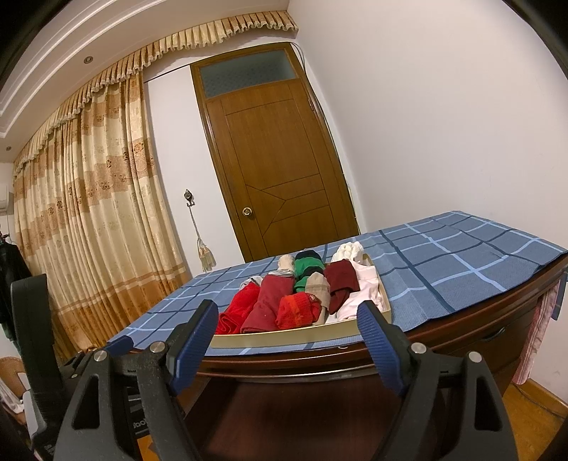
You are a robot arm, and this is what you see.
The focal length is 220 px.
Query: The spot at (141, 222) is how far from the camera? Roughly is fine.
Result: Approximately 4 feet.
Query: The spot at (365, 212) is how far from the camera? Roughly is fine.
Result: Approximately 5 feet.
Query: The spot at (129, 101) is how far from the camera? Roughly is fine.
Result: Approximately 3 feet.
Query: The spot at (261, 373) is how far from the camera? Roughly is fine.
Result: Approximately 1 foot.
Query: The spot at (316, 69) is how far from the camera? Roughly is fine.
Result: Approximately 4 feet.
